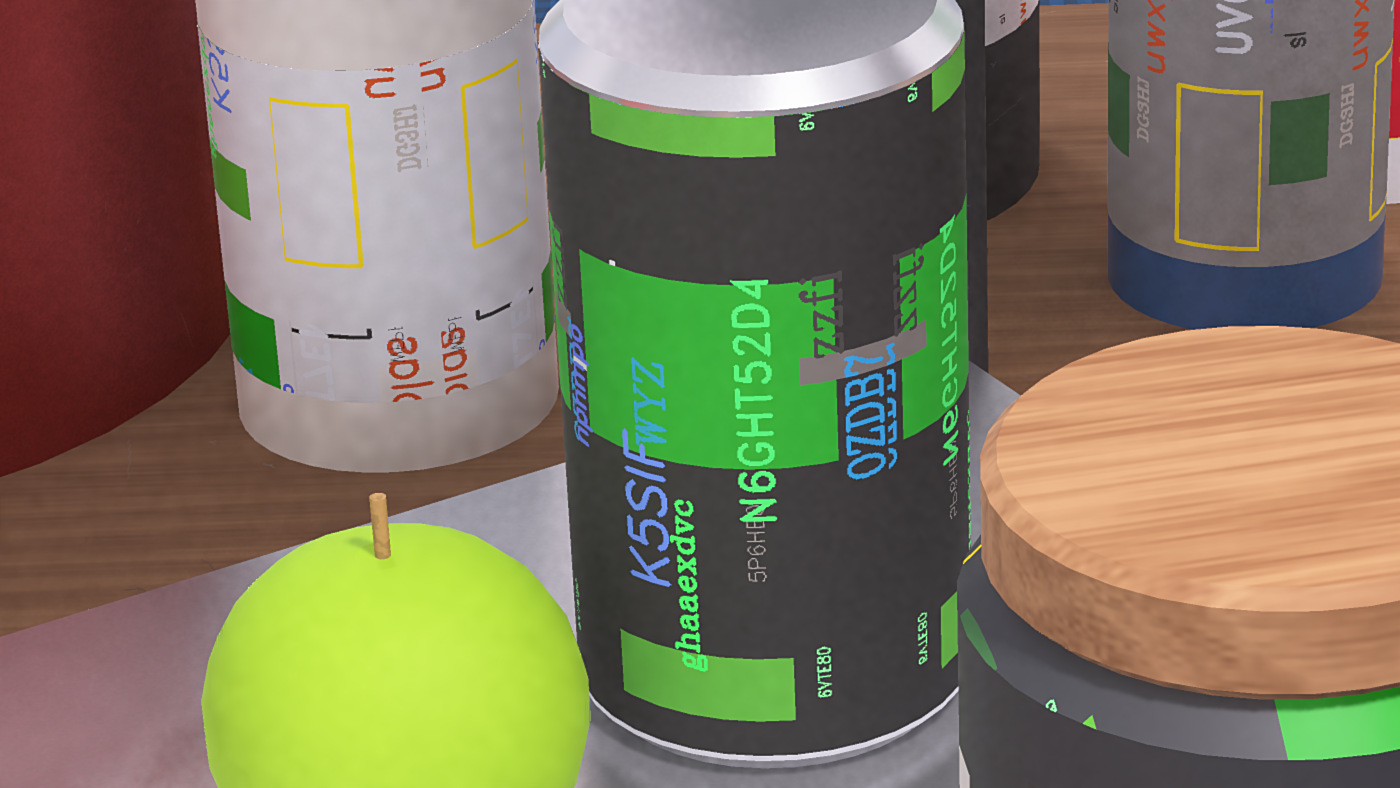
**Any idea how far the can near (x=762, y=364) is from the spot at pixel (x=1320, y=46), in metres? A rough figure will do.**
0.20 m

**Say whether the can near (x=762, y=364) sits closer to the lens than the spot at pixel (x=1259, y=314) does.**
Yep

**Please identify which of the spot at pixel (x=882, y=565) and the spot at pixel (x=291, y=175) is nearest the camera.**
The spot at pixel (x=882, y=565)

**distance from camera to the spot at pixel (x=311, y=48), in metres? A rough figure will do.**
0.74 m

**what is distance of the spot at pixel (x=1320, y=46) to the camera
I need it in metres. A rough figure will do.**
0.78 m

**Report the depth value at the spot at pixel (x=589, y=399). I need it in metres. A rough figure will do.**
0.64 m

